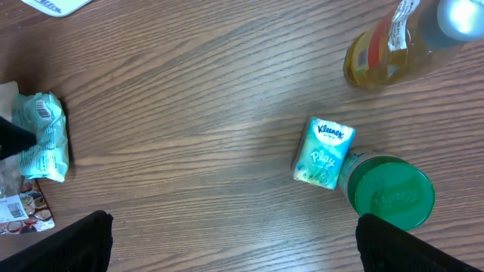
Operator: How far across, left or right, is the barcode @ (13, 207) from the jaws? Round it.
Robot: left 33cm
Operator: Could you estimate how far the green-lidded jar is from the camera? Round it.
Robot: 21cm
Operator: Which sits nearest the claw tips: the tissue pack @ (327, 138) or the teal-and-white wrapper @ (38, 113)?
Robot: the tissue pack
Operator: Would a move to the left bring the gripper in line with the green-lidded jar? (Y/N)
Robot: N
